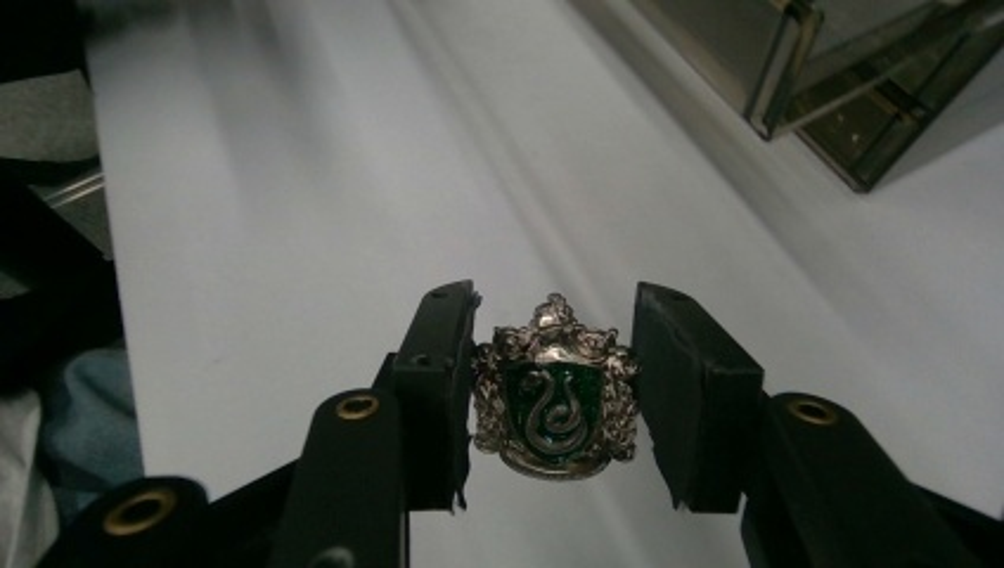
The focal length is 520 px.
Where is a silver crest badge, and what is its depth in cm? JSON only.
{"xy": [555, 408], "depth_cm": 8.4}
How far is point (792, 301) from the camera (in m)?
0.163
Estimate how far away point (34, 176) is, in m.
1.112
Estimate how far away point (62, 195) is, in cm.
114.8
